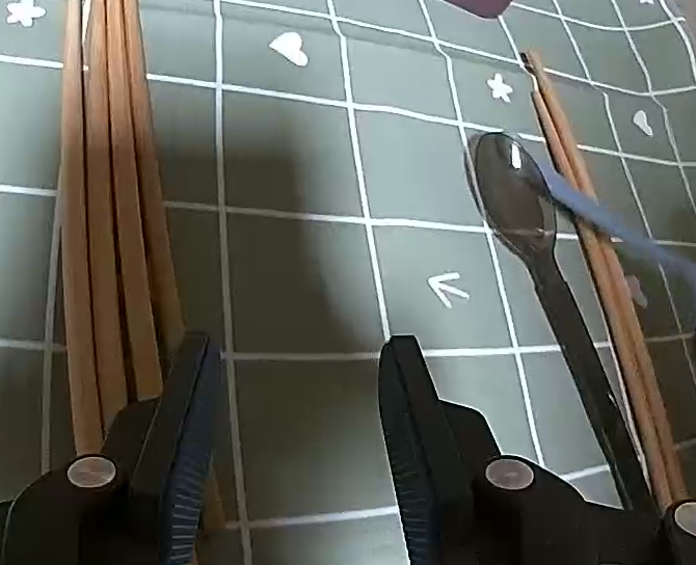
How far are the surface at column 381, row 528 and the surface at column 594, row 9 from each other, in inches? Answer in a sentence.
As the crow flies, the surface at column 381, row 528 to the surface at column 594, row 9 is 12 inches.
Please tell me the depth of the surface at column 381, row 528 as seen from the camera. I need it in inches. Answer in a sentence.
The camera sees the surface at column 381, row 528 at a depth of 7 inches.
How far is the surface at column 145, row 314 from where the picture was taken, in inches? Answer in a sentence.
The picture puts the surface at column 145, row 314 at a depth of 6 inches.
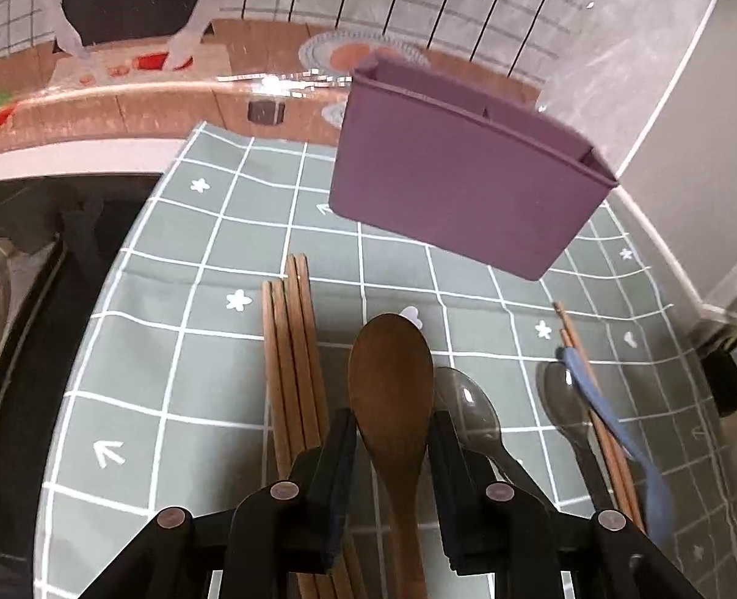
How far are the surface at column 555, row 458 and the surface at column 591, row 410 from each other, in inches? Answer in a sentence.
As the crow flies, the surface at column 555, row 458 to the surface at column 591, row 410 is 2 inches.
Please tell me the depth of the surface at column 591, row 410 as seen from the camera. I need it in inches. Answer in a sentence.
The camera sees the surface at column 591, row 410 at a depth of 8 inches.
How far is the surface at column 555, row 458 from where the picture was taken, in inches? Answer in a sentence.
The picture puts the surface at column 555, row 458 at a depth of 7 inches.
